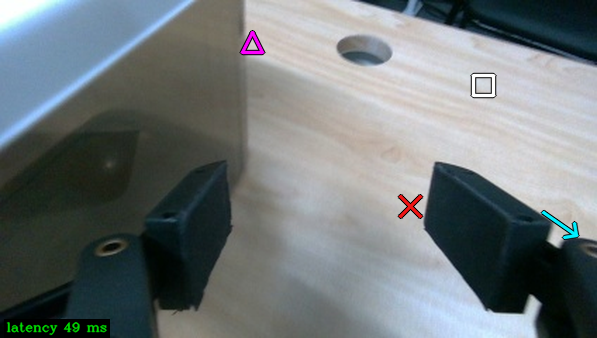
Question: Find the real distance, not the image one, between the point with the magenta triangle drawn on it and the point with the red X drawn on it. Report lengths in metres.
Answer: 0.200 metres.

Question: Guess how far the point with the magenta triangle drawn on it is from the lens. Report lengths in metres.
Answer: 0.278 metres.

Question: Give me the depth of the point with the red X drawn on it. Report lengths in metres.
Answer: 0.177 metres.

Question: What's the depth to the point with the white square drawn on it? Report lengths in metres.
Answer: 0.248 metres.

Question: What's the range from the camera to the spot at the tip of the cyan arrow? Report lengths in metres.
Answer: 0.168 metres.

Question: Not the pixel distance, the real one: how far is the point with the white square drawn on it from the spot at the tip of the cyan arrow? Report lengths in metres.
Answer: 0.132 metres.

